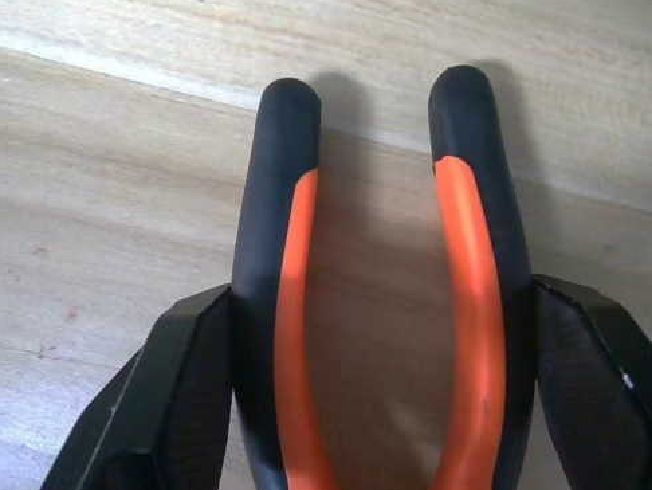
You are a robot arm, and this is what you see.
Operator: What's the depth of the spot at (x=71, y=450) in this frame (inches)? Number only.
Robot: 2.5
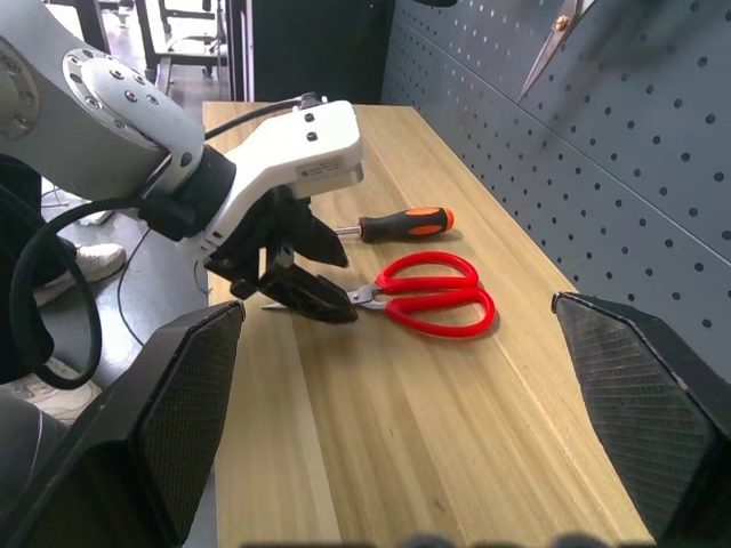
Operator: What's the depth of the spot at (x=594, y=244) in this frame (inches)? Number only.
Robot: 13.6
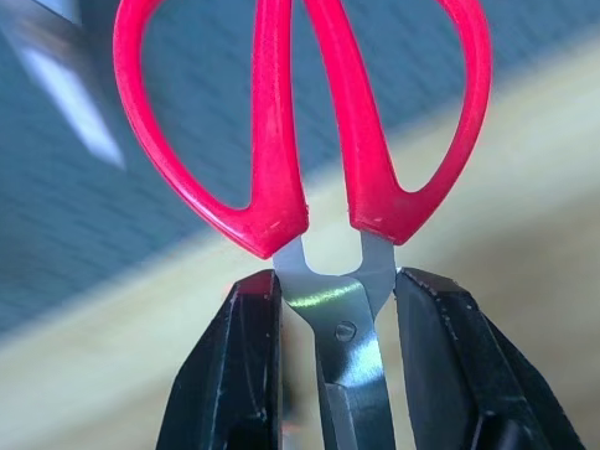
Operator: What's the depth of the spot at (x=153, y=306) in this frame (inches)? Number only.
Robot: 14.0
